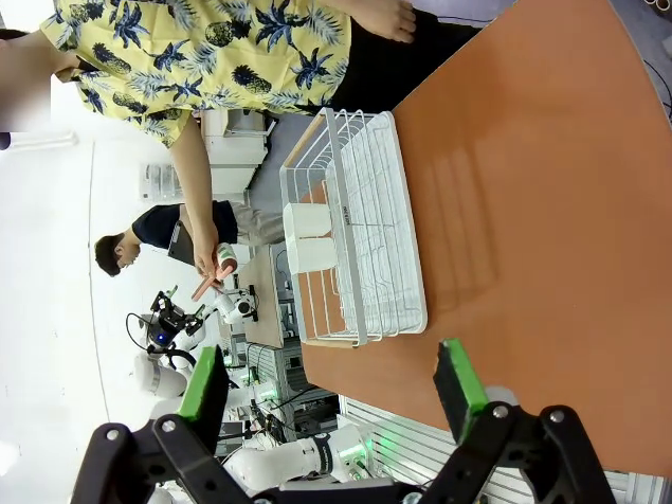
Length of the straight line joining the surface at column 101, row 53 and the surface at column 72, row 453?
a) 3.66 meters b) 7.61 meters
a

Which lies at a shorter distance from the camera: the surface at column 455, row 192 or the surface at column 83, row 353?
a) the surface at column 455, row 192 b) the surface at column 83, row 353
a

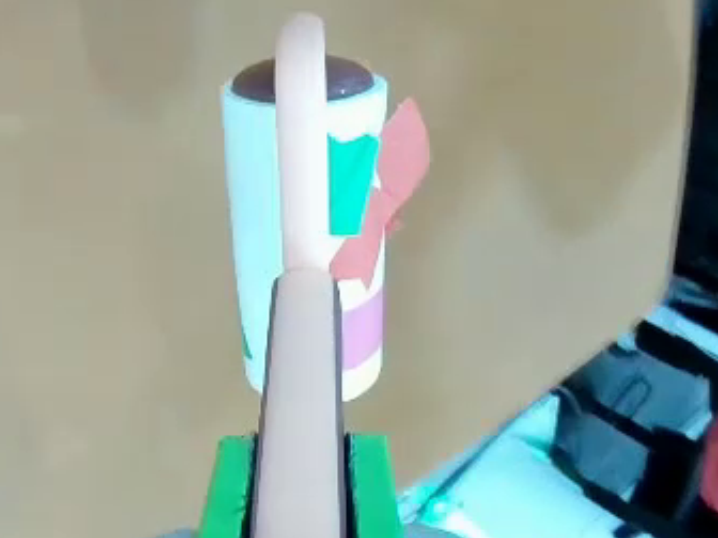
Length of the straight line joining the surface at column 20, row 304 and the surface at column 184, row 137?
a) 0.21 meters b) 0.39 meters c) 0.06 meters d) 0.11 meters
d

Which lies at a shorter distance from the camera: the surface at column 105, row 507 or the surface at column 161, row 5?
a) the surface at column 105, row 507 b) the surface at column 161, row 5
b

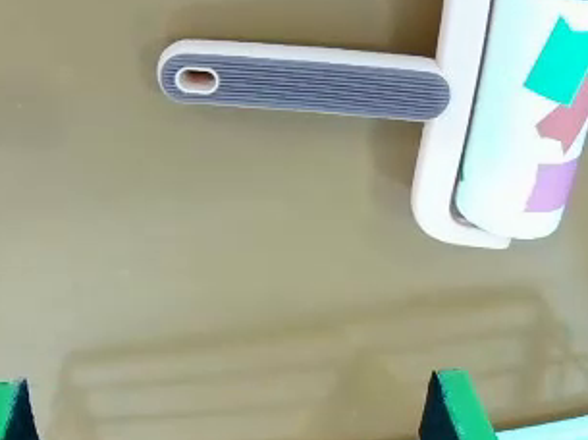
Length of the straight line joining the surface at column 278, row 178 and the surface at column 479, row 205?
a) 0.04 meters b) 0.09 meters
b

